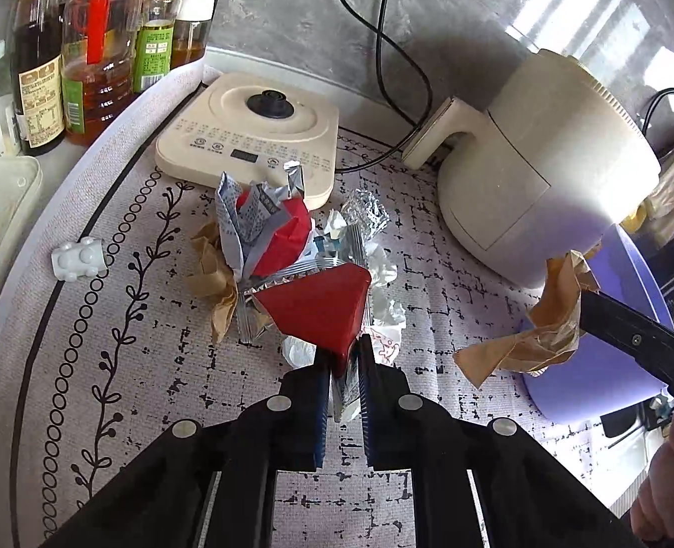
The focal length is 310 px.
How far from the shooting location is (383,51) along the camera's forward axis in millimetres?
332

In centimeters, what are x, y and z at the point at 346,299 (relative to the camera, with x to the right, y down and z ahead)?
(0.3, 0.9, 11.2)

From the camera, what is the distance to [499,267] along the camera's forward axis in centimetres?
33.4

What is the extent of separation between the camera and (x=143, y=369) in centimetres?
15.7

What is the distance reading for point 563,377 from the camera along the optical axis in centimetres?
22.3

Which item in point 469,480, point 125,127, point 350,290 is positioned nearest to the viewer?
point 469,480

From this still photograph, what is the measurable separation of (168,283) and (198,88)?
299 mm

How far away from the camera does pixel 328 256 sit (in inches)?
8.15

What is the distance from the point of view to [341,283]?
0.392 feet

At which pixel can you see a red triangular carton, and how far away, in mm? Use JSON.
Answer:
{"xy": [322, 307], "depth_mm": 107}

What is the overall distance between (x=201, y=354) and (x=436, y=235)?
27.5 cm

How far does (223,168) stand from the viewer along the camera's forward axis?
0.23 m

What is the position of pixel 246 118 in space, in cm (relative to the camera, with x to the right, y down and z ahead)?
(-9.6, -16.4, 28.6)

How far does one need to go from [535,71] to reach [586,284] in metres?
0.26

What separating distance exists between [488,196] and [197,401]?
0.32 m

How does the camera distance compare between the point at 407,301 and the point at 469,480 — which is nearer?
the point at 469,480

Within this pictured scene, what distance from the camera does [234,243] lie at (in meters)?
0.17

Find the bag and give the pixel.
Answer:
(541, 322)

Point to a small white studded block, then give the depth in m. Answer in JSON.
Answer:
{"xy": [79, 257], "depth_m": 0.151}

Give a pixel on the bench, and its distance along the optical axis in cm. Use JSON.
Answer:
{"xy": [160, 380], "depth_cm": 15.8}

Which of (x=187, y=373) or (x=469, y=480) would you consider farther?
(x=187, y=373)
